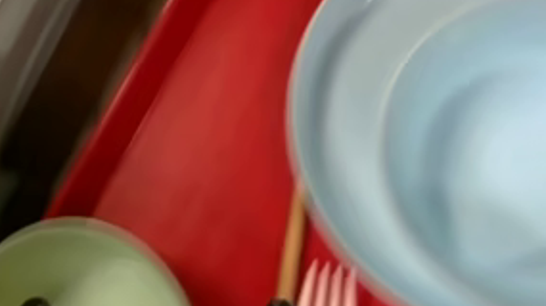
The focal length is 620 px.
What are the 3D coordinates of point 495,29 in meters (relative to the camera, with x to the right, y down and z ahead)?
(0.092, -0.053, 0.280)

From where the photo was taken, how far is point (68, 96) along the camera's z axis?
1.048 ft

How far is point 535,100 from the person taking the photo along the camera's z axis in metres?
0.27

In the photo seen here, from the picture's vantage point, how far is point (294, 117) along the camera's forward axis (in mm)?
271

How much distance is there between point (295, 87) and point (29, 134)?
0.15 m

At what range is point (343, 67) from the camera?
11.23 inches

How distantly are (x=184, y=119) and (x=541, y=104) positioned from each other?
0.504ft

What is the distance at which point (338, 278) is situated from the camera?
0.909 feet

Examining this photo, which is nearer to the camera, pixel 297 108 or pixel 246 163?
pixel 297 108

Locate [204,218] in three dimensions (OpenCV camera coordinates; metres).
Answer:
(-0.033, 0.031, 0.296)

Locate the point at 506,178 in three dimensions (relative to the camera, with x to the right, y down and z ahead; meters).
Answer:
(0.091, 0.009, 0.271)

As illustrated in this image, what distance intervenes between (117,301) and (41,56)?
0.416 ft

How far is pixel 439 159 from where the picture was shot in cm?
27.7

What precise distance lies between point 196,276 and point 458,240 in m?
0.11

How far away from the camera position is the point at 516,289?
0.26 metres

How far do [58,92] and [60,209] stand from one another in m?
0.07

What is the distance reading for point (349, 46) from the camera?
28.5cm

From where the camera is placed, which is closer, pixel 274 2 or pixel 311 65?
pixel 311 65

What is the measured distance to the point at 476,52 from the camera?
280mm

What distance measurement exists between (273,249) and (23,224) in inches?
5.20

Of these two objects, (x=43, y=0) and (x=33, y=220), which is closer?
(x=43, y=0)
